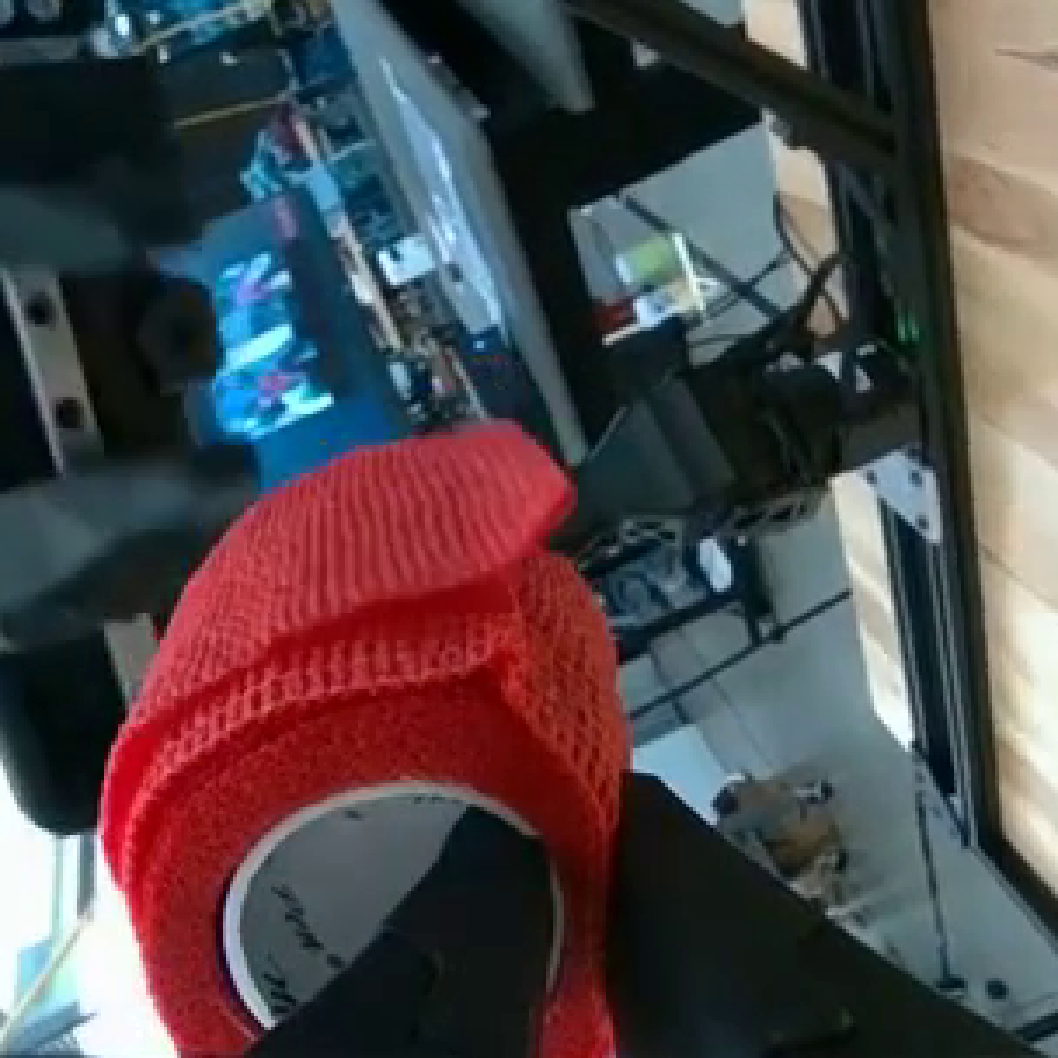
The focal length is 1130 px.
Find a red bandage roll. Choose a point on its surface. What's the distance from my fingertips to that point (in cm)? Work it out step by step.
Where the fingertips would meet: at (579, 834), depth ≈ 11.0 cm
Red bandage roll: at (377, 690), depth ≈ 9.1 cm
Forward = object depth − fingertip depth = 9.1 − 11.0 = -1.9 cm
Right of the fingertips ≈ -1.8 cm
Down from the fingertips ≈ -1.5 cm
Straight-line distance = √(forward² + right² + down²) = √((-1.9)² + (-1.8)² + (-1.5)²) = 3.0 cm
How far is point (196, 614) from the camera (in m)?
0.111
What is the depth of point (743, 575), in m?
4.666
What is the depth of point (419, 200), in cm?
123.5
